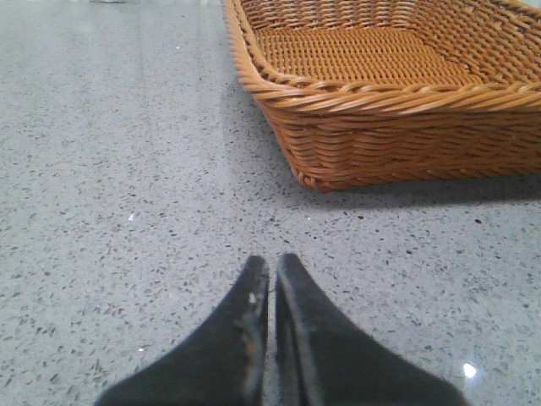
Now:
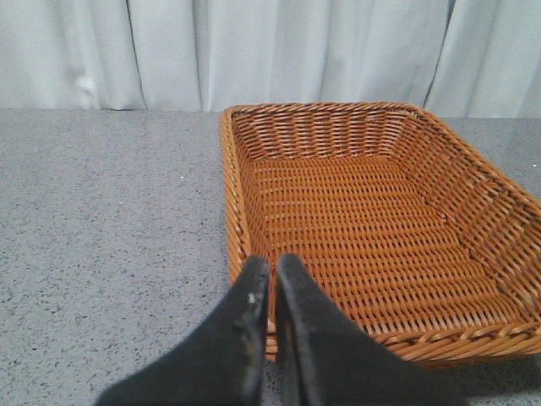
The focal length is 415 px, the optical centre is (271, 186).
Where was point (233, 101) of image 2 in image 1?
out of view
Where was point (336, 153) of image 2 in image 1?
[346, 25]
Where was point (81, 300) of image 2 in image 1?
[70, 133]
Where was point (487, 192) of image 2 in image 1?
[517, 28]
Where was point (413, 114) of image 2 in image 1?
out of view
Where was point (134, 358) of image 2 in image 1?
[130, 174]
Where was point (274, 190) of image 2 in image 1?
[279, 52]
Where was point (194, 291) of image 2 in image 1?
[195, 128]
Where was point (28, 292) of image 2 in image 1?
[11, 127]
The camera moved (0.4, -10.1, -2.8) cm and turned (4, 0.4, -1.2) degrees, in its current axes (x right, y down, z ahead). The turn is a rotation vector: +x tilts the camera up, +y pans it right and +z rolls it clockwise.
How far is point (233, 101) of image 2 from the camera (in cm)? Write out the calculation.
Match in image 1: out of view, so can't triangulate
Estimated depth: about 61.7 cm
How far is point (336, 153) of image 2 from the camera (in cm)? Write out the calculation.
Match in image 1: (346, 25)
Lens distortion: small
Without the rotation = (346, 25) rotated by (-4, -0.4, 1.2) degrees = (344, 59)
Disparity in y = 59 - 153 = -94 px
Pixels from centre = 59 - 186 = -127 px
Depth = (focal length * move down - pixels from centre * move ahead) / disparity = (415 * (-10.1) - (-127) * (-2.8)) / (-94) = (-4191.5 - 355.6) / (-94) = -4547.1 / (-94) = 48.4 cm
